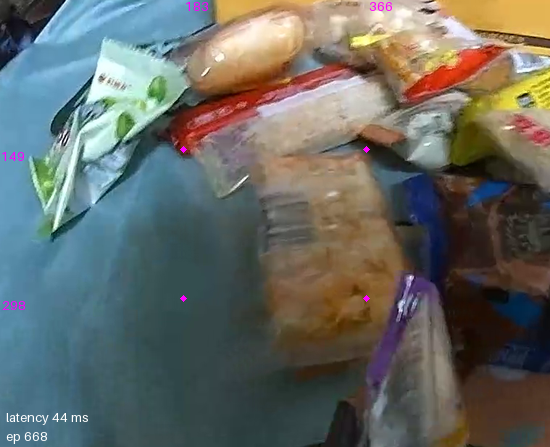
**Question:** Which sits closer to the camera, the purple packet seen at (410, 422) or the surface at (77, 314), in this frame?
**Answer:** The purple packet seen at (410, 422)

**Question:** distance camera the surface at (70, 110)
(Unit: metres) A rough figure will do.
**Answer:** 0.29m

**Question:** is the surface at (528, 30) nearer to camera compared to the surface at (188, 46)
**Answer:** No

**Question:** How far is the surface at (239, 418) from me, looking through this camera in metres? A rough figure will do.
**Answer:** 0.13m

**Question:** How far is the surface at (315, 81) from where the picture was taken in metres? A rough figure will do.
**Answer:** 0.24m

